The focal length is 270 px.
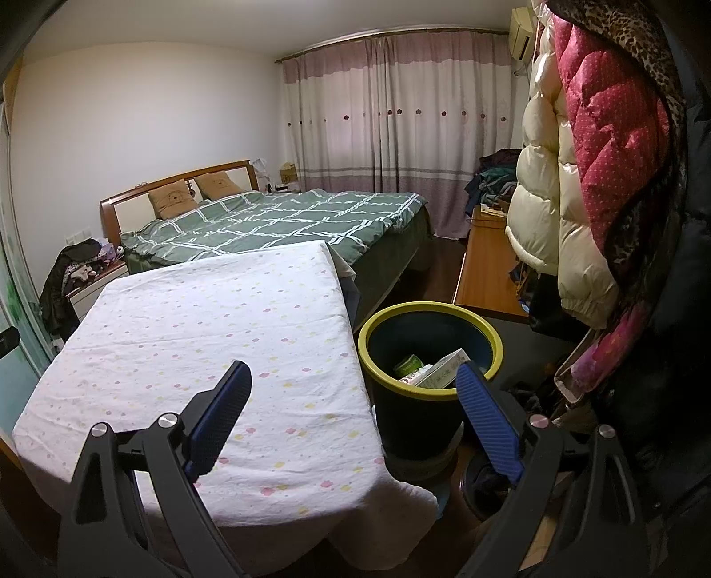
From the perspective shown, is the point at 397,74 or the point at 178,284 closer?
the point at 178,284

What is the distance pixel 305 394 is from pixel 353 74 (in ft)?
11.743

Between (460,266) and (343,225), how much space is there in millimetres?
1443

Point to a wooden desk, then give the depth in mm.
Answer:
(485, 280), 845 mm

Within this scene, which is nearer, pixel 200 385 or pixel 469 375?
pixel 469 375

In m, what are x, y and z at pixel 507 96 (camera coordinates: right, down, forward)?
(1.681, -2.117, 2.041)

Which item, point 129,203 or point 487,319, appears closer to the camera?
point 487,319

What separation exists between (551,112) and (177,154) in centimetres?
303.5

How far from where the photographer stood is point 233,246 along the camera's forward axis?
4.367ft

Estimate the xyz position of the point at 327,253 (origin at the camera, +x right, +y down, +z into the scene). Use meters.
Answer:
(-0.057, -0.084, 0.604)

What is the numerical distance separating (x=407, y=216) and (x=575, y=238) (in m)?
1.576

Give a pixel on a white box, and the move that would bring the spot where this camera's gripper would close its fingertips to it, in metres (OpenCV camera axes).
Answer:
(442,371), offset (0.136, 0.086, 0.259)

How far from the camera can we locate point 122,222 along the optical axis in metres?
1.717

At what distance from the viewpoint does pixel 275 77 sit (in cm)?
290.1

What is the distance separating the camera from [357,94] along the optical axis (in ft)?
8.789

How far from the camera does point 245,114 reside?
273.2cm

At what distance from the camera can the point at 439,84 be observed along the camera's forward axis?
88.95 inches

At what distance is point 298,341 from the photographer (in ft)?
1.176

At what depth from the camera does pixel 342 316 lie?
1.338 ft
